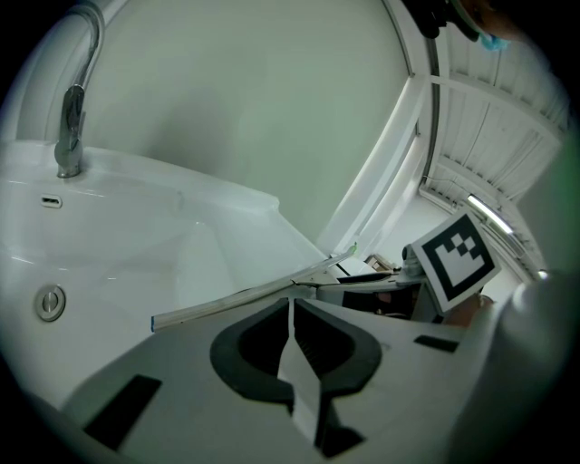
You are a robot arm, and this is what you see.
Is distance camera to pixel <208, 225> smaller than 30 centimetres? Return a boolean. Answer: True
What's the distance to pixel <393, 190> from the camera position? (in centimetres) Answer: 166.4 centimetres, roughly.
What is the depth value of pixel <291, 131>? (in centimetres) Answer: Maybe 52.6 centimetres.
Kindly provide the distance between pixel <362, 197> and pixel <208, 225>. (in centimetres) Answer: Somewhere around 112.2 centimetres.
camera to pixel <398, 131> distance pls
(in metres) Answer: 0.815 metres from the camera.
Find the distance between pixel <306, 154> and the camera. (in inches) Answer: Looks like 25.4 inches.
